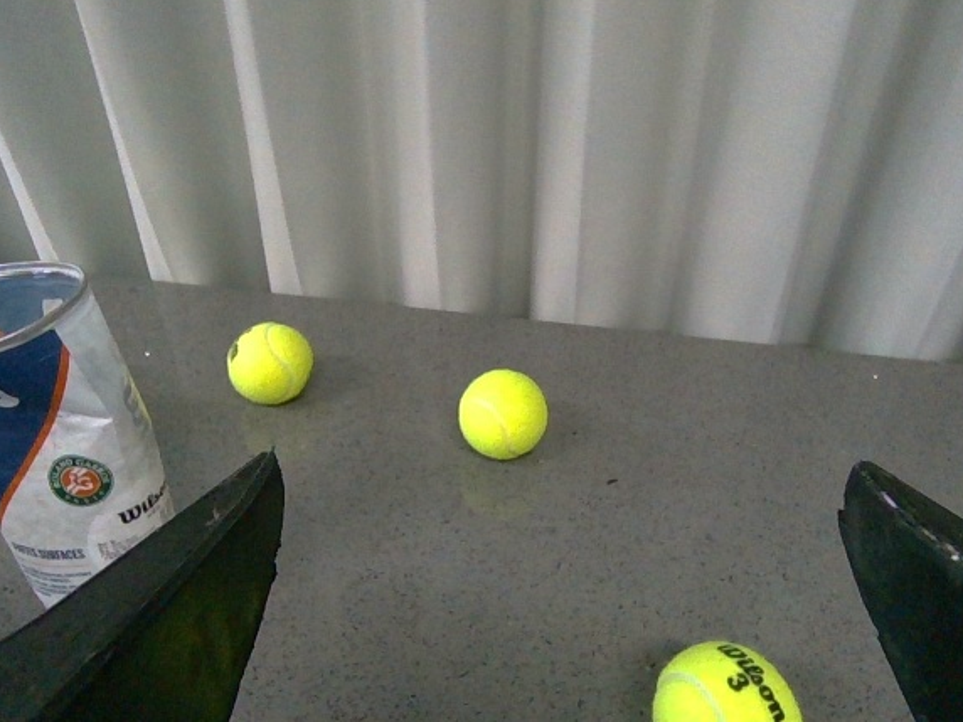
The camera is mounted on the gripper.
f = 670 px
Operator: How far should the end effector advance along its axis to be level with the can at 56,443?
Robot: ~15.1 centimeters.
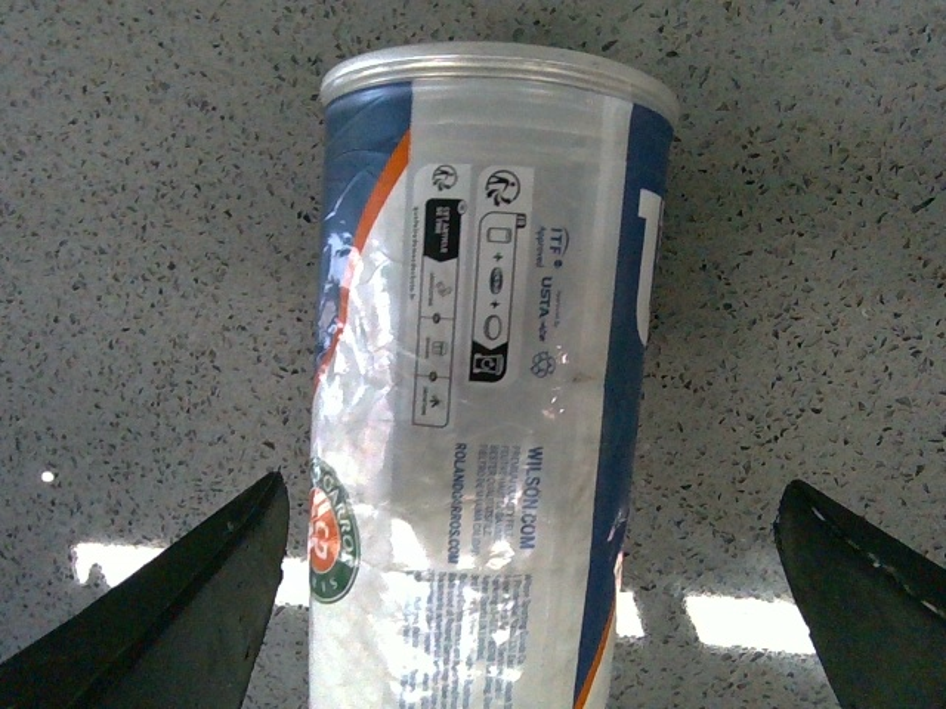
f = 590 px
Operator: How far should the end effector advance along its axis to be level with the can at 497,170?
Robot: ~1.8 centimeters.
